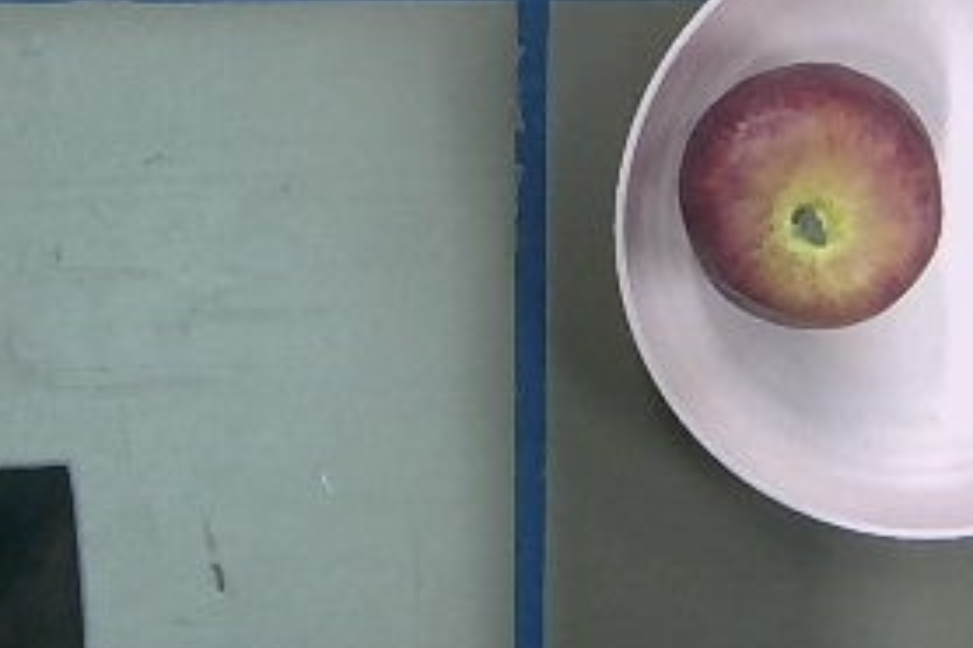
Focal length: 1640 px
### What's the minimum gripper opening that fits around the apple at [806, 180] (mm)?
approximately 70 mm

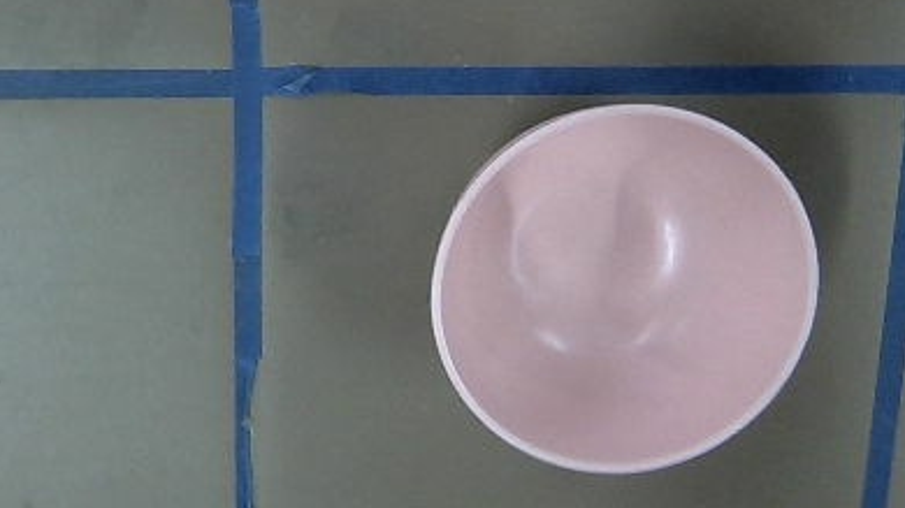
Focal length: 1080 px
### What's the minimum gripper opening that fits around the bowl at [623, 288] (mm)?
approximately 123 mm

